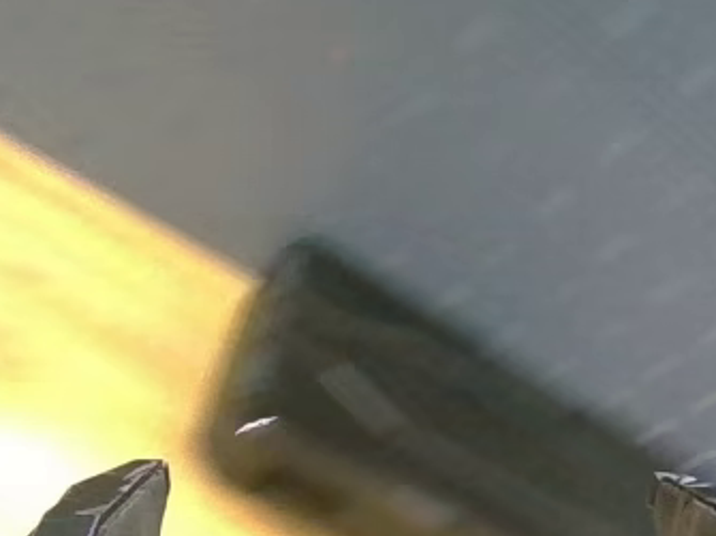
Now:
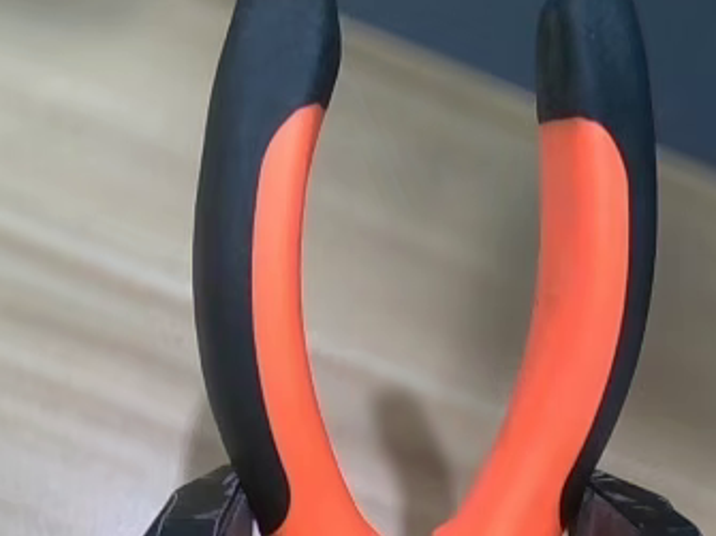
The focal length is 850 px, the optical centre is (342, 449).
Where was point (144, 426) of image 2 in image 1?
out of view
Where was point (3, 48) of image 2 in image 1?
out of view
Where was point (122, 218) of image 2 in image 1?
out of view
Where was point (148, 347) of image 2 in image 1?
out of view
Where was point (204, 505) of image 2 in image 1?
on the gripper
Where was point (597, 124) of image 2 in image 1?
out of view
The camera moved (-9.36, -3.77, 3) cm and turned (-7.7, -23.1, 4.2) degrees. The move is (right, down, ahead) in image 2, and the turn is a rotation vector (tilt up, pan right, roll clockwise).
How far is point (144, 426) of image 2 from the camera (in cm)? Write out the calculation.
Match in image 1: out of view, so can't triangulate
Depth ~ 18.5 cm
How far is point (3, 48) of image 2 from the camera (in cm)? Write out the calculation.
Match in image 1: out of view, so can't triangulate
Depth ~ 22.1 cm
